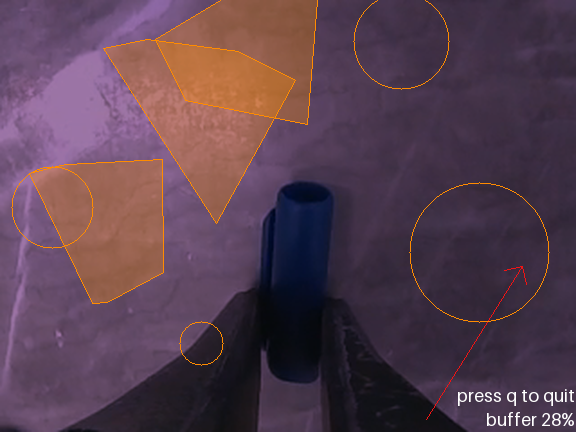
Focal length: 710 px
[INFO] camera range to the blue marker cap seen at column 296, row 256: 0.14 metres.
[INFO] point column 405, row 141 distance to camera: 0.13 metres.
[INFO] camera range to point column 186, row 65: 0.13 metres.
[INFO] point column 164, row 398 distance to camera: 0.10 metres.
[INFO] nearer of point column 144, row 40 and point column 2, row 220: Point column 144, row 40.
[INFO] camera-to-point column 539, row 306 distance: 0.14 metres.
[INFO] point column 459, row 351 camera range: 0.15 metres.
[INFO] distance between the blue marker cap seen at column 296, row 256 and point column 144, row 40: 0.05 metres.
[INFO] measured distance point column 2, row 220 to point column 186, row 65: 0.05 metres.
